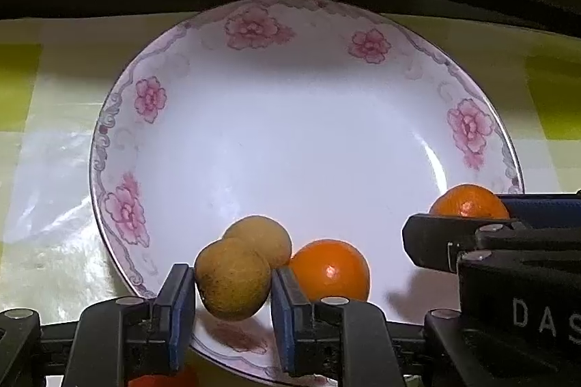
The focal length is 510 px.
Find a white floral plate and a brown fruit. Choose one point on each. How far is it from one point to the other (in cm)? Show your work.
White floral plate: pixel (320, 117), depth ≈ 23.7 cm
Brown fruit: pixel (229, 271), depth ≈ 14.4 cm
Offset in the image plane ≈ 6.6 cm
Depth offset = 23.7 - 14.4 = 9.3 cm
Straight-line distance = √(offset in the image plane² + depth offset²) = √(6.6² + 9.3²) = 11.4 cm
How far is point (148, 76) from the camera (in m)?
0.215
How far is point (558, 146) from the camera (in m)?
0.250
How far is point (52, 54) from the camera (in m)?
0.250
